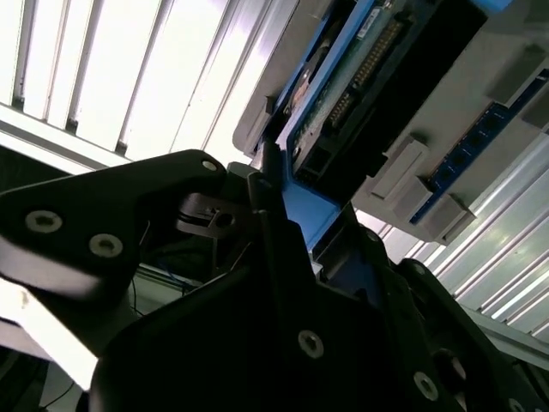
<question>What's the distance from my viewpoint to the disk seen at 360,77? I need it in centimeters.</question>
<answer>10.0 cm</answer>
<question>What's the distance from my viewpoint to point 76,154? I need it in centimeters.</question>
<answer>27.8 cm</answer>
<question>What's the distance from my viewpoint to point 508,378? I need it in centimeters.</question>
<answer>8.3 cm</answer>
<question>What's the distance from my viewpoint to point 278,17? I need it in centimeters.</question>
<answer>22.5 cm</answer>
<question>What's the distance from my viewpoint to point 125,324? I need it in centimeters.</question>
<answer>6.6 cm</answer>
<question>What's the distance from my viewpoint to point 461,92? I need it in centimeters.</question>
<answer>24.2 cm</answer>
